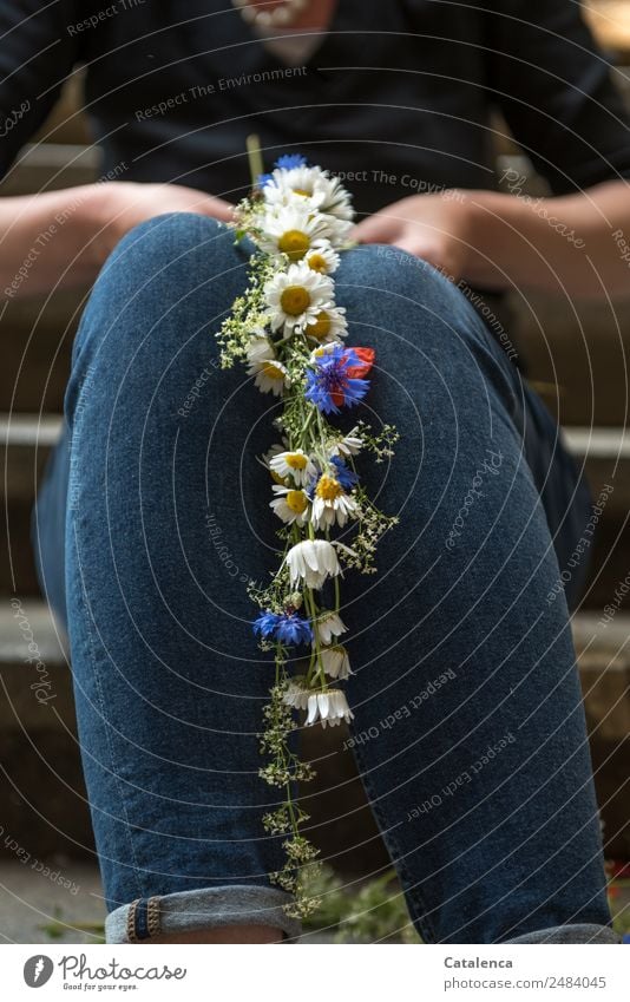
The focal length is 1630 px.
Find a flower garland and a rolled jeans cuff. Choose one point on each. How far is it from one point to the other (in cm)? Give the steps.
Flower garland: at (306, 467), depth ≈ 110.4 cm
Rolled jeans cuff: at (199, 912), depth ≈ 102.4 cm
Offset in the image plane ≈ 28.9 cm
Depth offset = 110.4 − 102.4 = 8.0 cm
Straight-line distance = √(offset in the image plane² + depth offset²) = √(28.9² + 8.0²) = 30.0 cm
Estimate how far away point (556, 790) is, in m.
1.074
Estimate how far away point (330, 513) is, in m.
1.088
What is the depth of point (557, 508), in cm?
134.8
